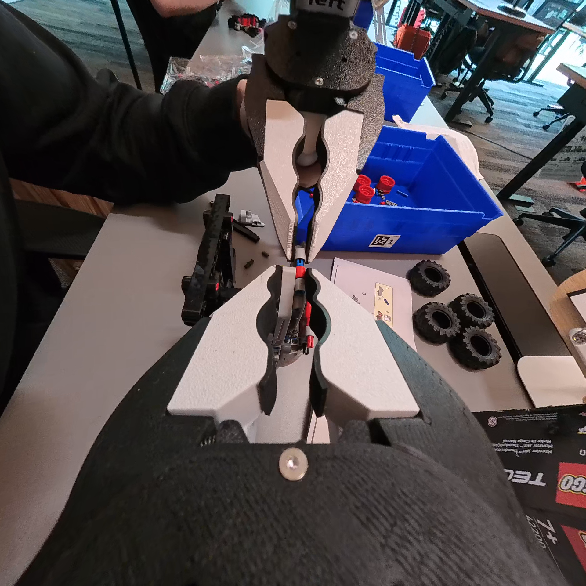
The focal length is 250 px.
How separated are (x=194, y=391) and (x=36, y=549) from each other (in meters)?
0.257

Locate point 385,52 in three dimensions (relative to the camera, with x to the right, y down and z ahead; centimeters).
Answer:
(26.5, -68.4, 70.1)

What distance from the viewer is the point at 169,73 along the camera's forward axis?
1.937 ft

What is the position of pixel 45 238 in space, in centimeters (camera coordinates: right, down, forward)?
(-34.9, -7.7, 34.7)

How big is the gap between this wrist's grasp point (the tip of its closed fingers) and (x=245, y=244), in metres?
0.233

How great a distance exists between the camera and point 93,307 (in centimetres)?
27.9

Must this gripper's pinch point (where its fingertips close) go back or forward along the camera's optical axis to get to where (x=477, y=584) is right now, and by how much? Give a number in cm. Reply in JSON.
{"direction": "back", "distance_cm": 11.6}

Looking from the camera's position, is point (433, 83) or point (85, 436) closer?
point (85, 436)

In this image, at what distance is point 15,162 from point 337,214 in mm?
359

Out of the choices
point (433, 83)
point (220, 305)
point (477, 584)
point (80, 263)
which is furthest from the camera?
point (80, 263)

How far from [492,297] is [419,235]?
169 mm

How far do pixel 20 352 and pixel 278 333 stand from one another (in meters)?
0.276

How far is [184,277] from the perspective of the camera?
0.121 m

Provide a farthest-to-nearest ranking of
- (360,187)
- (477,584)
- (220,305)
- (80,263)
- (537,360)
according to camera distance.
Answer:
(80,263)
(360,187)
(537,360)
(220,305)
(477,584)

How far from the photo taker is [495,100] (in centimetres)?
337.5

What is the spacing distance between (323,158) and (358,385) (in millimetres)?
150

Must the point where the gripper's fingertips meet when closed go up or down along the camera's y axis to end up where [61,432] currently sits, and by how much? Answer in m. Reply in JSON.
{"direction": "down", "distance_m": 0.138}

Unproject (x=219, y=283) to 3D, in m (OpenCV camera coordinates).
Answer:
(-0.043, -0.005, 0.146)

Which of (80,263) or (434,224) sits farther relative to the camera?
(80,263)

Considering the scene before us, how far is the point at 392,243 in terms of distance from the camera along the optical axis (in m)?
0.389

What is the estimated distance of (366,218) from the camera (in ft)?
1.066

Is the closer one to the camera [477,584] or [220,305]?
[477,584]

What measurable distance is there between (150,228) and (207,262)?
28.4 centimetres

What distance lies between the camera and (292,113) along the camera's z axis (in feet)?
0.518

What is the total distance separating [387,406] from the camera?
6.4cm

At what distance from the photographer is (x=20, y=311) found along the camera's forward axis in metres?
0.248

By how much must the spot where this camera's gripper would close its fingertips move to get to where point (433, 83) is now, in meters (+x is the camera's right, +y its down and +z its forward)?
(0.345, -0.502, 0.453)
